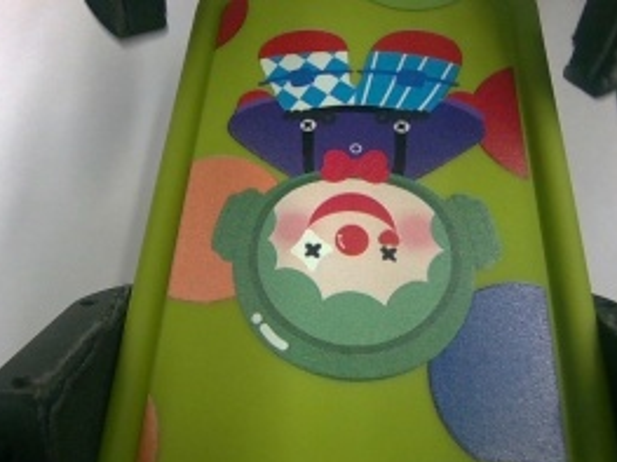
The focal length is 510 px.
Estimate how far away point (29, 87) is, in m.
0.198
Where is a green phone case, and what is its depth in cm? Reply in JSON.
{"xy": [348, 458], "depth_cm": 7.0}
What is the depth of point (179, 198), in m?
0.088
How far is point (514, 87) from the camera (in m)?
0.092
